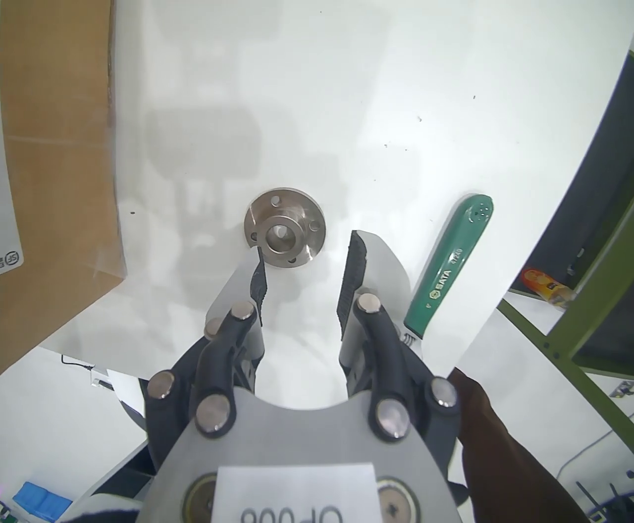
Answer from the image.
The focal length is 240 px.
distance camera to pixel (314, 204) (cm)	15.3
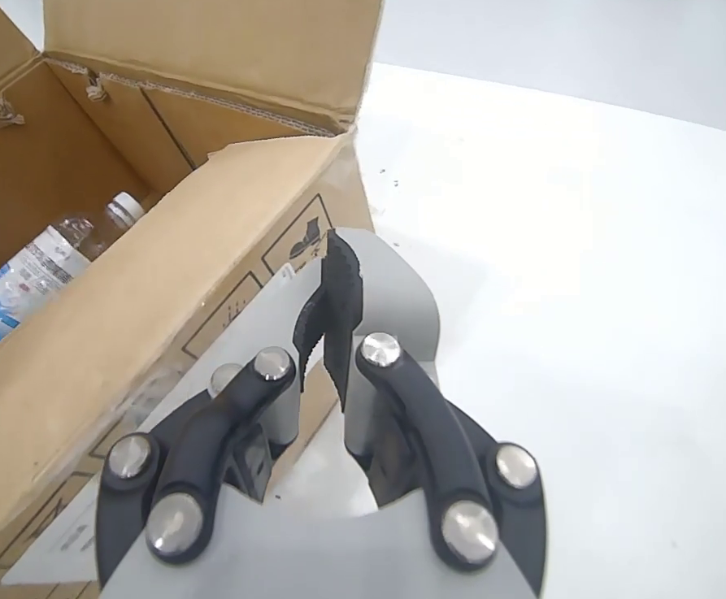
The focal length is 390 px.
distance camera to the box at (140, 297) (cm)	13.2
